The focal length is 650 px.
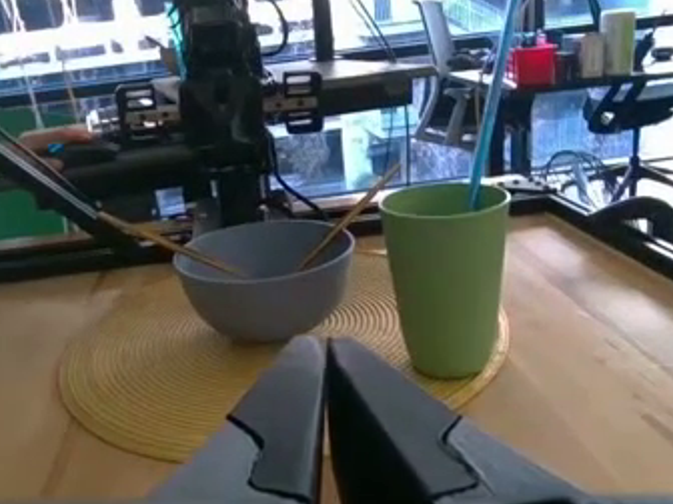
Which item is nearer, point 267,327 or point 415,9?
point 267,327

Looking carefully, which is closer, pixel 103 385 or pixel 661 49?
pixel 103 385

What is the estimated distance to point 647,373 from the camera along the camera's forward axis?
458mm

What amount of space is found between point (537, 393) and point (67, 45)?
334.7 cm

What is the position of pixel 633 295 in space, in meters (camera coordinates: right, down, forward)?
(0.248, 0.036, 0.575)

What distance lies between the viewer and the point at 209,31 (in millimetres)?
562

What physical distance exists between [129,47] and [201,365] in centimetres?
313.4

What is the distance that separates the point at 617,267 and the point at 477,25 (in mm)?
3321

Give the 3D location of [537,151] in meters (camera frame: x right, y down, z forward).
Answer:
(1.064, -0.542, 3.609)

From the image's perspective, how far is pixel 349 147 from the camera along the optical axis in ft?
11.68

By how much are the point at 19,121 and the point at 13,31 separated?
45.3cm

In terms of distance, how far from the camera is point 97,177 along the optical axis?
1.00m

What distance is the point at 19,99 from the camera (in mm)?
3239

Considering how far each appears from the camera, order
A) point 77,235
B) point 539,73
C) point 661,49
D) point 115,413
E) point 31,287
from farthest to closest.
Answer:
1. point 661,49
2. point 539,73
3. point 77,235
4. point 31,287
5. point 115,413

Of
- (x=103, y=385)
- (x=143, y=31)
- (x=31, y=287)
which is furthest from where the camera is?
(x=143, y=31)

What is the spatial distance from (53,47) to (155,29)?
0.53 m

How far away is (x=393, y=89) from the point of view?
3.823ft

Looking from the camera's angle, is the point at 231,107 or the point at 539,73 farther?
the point at 539,73

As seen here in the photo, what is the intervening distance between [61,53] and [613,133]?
276.1cm

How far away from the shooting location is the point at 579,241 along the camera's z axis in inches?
28.00

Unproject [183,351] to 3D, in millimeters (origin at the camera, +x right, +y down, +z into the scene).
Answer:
(-125, 81, 521)

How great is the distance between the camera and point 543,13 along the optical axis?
144.71 inches

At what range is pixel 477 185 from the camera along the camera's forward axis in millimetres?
463
